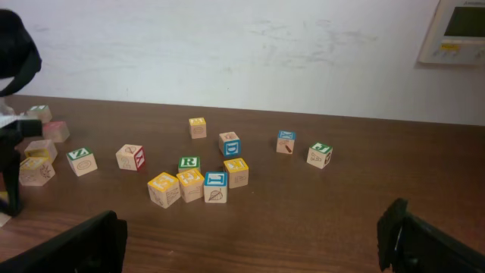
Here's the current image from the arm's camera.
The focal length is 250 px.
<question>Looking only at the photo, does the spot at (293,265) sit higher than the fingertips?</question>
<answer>no</answer>
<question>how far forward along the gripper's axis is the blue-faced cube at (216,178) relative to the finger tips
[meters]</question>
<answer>0.21 meters</answer>
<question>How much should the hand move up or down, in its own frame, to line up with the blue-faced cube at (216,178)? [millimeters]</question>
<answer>down by 124 millimeters</answer>
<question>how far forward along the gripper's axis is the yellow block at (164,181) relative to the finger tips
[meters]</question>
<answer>0.20 meters</answer>
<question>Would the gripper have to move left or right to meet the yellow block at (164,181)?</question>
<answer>left</answer>
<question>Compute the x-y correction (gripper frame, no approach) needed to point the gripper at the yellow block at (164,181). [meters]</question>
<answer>left by 0.10 meters; down by 0.12 meters</answer>
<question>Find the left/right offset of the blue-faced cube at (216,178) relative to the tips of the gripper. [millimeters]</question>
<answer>left by 35 millimeters</answer>
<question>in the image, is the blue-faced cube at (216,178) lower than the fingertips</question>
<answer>no</answer>
